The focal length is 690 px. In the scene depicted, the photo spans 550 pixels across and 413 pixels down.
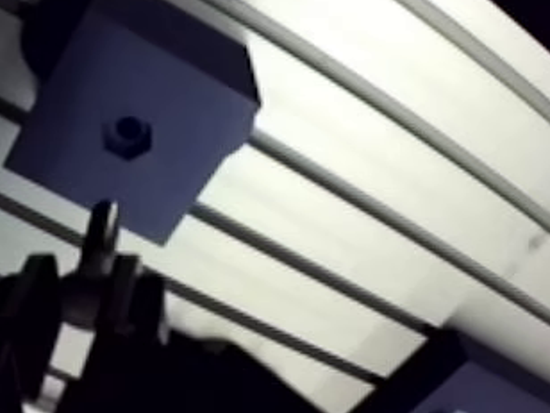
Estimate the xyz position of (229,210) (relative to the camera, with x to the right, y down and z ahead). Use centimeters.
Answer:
(-2.4, 0.2, 35.7)

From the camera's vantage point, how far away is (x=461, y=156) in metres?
0.363

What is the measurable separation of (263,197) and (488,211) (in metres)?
0.129

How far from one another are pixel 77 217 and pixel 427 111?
0.189 m

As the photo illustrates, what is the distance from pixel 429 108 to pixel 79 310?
22.5 cm

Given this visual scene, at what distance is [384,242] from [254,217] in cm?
7.5

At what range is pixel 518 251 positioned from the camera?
0.391 meters

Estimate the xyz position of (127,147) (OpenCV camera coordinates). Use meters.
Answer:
(-0.057, -0.023, 0.263)

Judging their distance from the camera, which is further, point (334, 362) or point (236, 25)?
point (334, 362)

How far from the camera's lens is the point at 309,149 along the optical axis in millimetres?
343

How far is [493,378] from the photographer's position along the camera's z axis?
1.441 feet

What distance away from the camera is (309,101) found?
33.0 cm

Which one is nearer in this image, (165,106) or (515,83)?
(165,106)

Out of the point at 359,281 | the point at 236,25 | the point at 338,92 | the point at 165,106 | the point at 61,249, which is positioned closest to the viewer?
the point at 165,106

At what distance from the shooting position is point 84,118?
0.249 m

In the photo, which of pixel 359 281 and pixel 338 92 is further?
pixel 359 281

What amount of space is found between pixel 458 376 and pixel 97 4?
0.296 m

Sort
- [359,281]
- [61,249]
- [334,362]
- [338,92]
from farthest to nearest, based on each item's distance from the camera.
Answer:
[334,362] → [359,281] → [61,249] → [338,92]

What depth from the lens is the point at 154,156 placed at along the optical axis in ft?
0.854

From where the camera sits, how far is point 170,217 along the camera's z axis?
10.82 inches

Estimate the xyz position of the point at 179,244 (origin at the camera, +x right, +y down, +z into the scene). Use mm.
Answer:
(-51, 20, 366)

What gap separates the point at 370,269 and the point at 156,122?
0.179 metres

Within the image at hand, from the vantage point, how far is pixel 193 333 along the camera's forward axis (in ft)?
1.304
